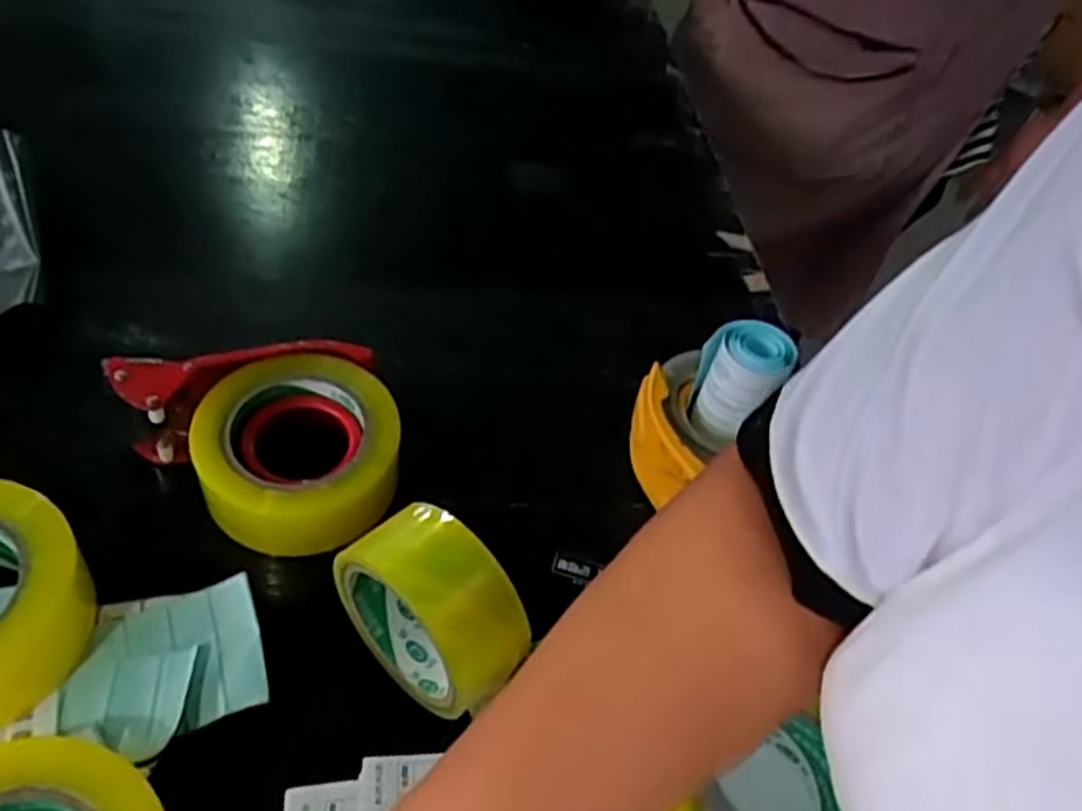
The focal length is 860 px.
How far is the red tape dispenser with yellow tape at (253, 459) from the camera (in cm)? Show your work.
Opposite edges: (136, 447), (400, 447)
Actual size ≈ 16.4 cm
Size in the image = 400 − 136 = 264 px
Distance = focal length × actual size / size in the image = 860 × 16.4 / 264 = 53.4 cm
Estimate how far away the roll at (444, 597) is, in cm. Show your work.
Opposite edges: (378, 525), (495, 694)
Actual size ≈ 10.8 cm
Size in the image = √((495 − 378)² + (694 − 525)²) = 206 px
Distance = focal length × actual size / size in the image = 860 × 10.8 / 206 = 45.1 cm
